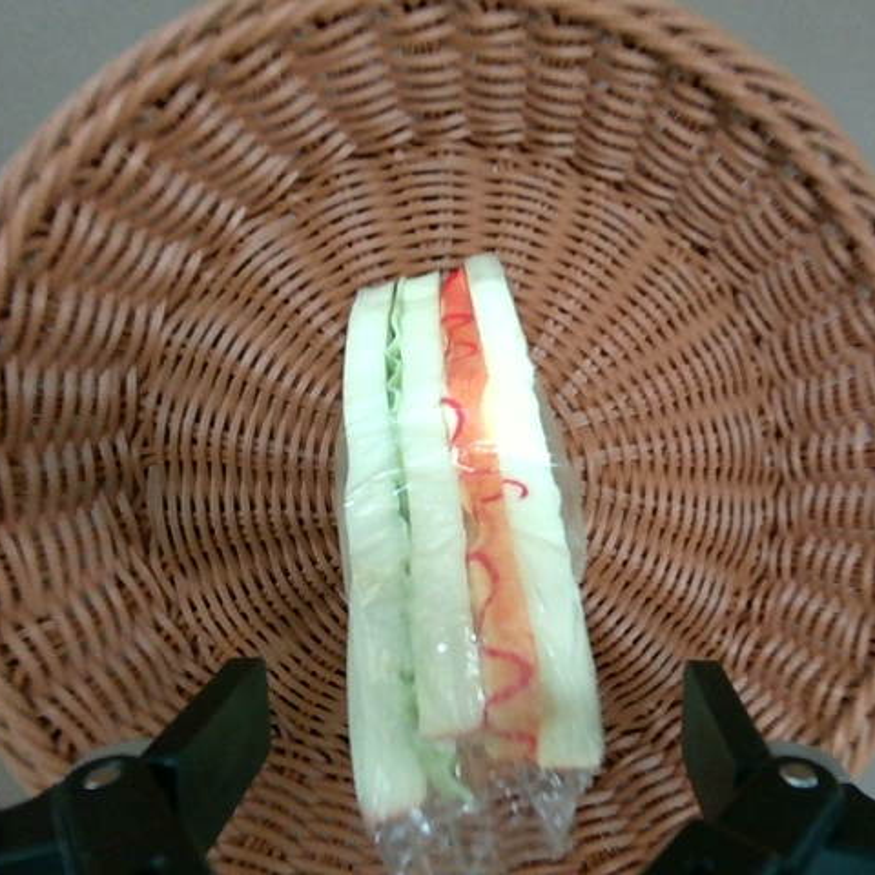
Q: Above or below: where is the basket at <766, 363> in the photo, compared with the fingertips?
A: above
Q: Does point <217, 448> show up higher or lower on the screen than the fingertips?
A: higher
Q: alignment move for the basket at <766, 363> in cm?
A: 9.4cm to the right, 6.7cm up
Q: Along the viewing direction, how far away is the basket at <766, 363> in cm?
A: 24.6cm
